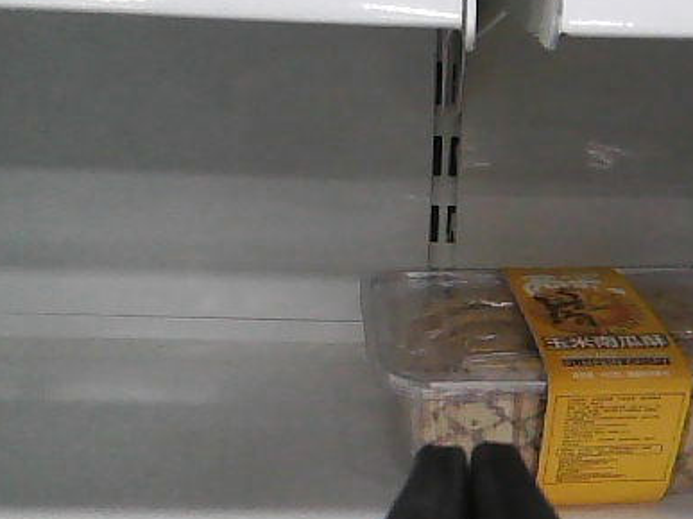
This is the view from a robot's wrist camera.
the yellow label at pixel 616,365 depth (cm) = 44.9
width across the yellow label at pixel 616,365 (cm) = 7.4
